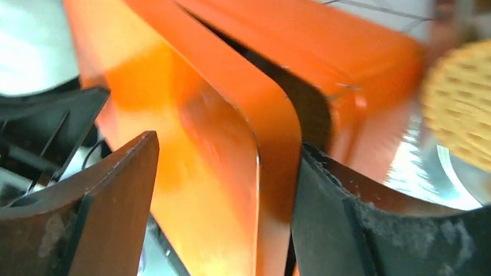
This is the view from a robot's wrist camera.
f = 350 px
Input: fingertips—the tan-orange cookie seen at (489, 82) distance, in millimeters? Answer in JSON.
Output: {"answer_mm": 98}
